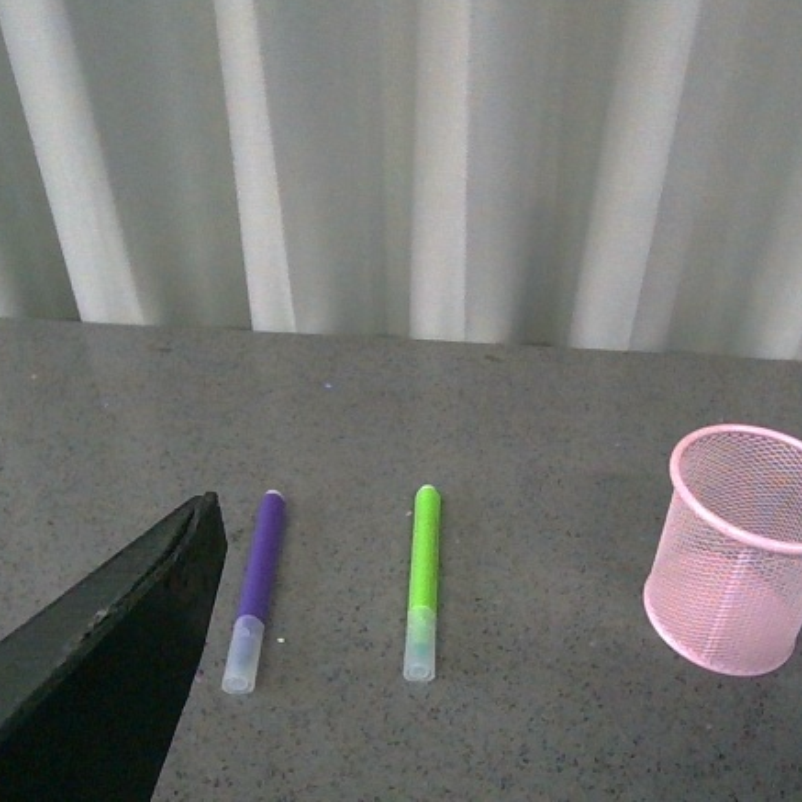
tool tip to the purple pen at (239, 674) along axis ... 15.7 cm
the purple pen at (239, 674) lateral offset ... 11.0 cm left
